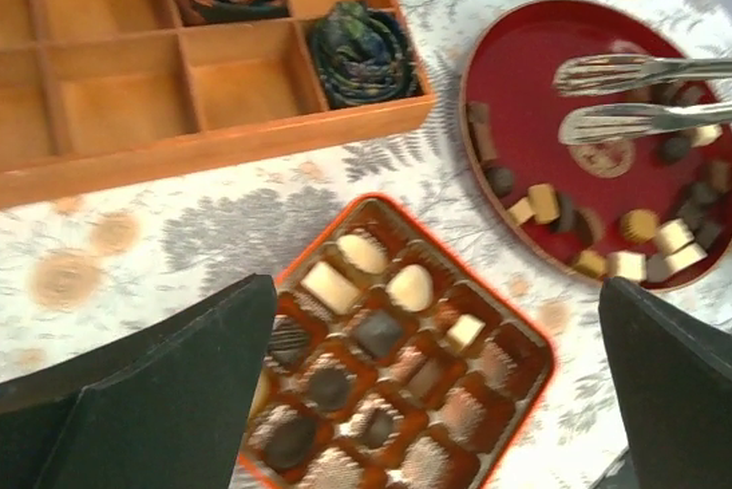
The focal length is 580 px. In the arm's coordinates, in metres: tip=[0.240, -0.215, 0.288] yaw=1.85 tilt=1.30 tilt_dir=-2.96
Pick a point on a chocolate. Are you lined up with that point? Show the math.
Chocolate: at (331, 386)
Going straight down, the gripper lands at: (313, 388)
Offset right in the picture ~ 0.011 m
Offset up in the picture ~ 0.002 m
Picture right, in the arm's axes = (cos(yaw), sin(yaw)) = (cos(1.85), sin(1.85)) = (-0.276, 0.961)
Picture up, in the arm's axes = (-sin(yaw), cos(yaw)) = (-0.961, -0.276)
Move = offset right * picture right + offset up * picture up = 0.011 * (-0.276, 0.961) + 0.002 * (-0.961, -0.276) = (-0.005, 0.010) m
New position = tip + move = (0.240, -0.215) + (-0.005, 0.010) = (0.235, -0.205) m
Distance to move = sqrt((-0.005)**2 + 0.010**2) = 0.011 m
Lined up (within 0.02 m)? 0.011 < 0.02, so yes
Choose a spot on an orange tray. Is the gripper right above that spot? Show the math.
Orange tray: at (408, 476)
Going straight down, the gripper lands at: (313, 388)
Offset right in the picture ~ 0.068 m
Offset up in the picture ~ -0.052 m
Picture right, in the arm's axes = (cos(yaw), sin(yaw)) = (cos(1.85), sin(1.85)) = (-0.276, 0.961)
Picture up, in the arm's axes = (-sin(yaw), cos(yaw)) = (-0.961, -0.276)
Move = offset right * picture right + offset up * picture up = 0.068 * (-0.276, 0.961) + (-0.052) * (-0.961, -0.276) = (0.031, 0.080) m
New position = tip + move = (0.240, -0.215) + (0.031, 0.080) = (0.271, -0.135) m
Distance to move = sqrt(0.031**2 + 0.080**2) = 0.086 m
Lined up (within 0.02 m)? 0.086 >= 0.02, so no
